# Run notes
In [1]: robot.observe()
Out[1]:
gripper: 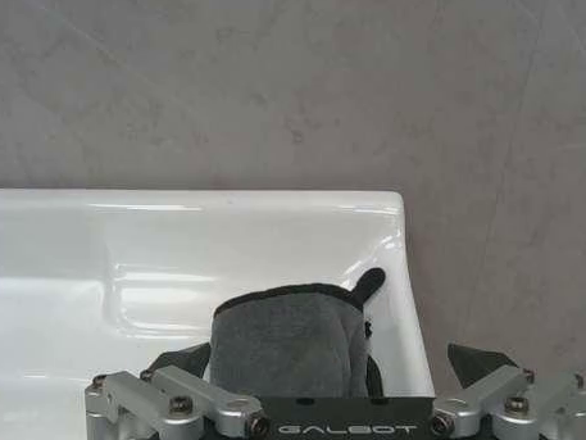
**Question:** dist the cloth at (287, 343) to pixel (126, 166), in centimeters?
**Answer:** Roughly 19.2 cm.

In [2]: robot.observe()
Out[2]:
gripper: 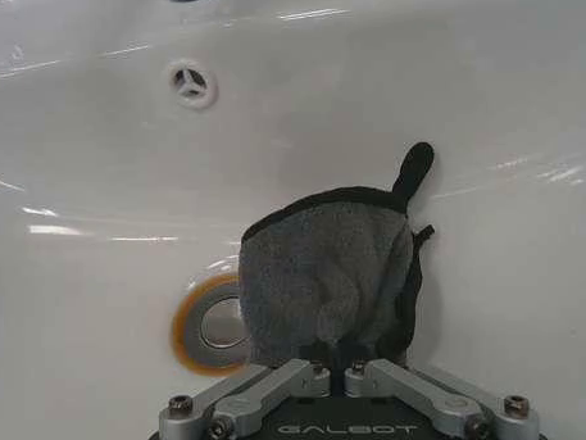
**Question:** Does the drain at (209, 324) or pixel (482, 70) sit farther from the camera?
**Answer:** The drain at (209, 324).

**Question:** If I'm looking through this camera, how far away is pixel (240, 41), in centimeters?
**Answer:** Roughly 25.1 cm.

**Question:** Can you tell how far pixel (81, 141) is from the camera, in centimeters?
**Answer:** Roughly 31.2 cm.

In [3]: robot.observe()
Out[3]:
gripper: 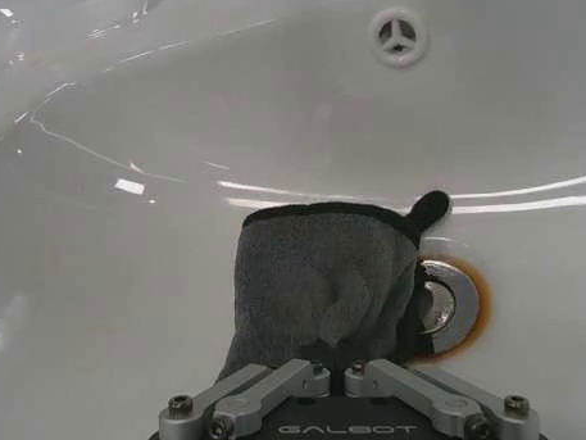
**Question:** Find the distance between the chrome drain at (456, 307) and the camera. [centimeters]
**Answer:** Roughly 25.1 cm.

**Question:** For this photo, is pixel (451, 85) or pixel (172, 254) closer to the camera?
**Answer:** Pixel (451, 85).

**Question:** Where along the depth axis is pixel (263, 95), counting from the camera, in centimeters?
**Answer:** Roughly 29.3 cm.

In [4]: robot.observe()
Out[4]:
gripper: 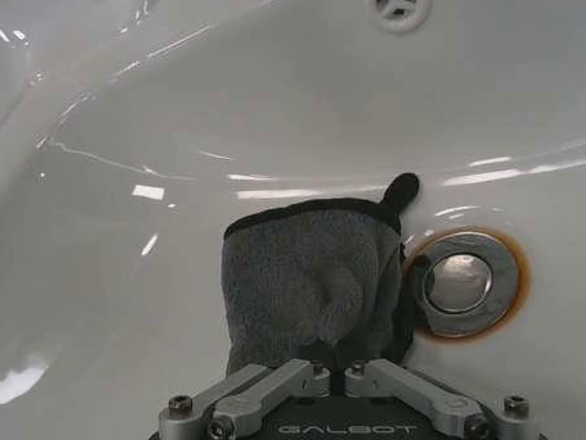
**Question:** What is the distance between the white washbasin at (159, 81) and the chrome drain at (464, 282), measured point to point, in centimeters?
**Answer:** Roughly 21.8 cm.

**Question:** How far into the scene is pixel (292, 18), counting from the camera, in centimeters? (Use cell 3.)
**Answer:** Roughly 26.0 cm.

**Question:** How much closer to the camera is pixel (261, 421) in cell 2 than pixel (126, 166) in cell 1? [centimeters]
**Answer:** 25.6 cm.

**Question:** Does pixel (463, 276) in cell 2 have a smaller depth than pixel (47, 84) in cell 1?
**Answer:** Yes.

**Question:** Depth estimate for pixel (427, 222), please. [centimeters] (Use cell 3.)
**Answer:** Roughly 28.1 cm.

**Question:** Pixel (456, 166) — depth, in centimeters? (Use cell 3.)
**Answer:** Roughly 26.9 cm.

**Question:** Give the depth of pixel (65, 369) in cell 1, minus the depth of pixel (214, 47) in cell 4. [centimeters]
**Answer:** 4.6 cm.

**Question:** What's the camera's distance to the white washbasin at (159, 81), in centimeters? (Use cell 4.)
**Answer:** Roughly 31.7 cm.

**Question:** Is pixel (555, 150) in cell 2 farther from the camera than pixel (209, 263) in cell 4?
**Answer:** No.

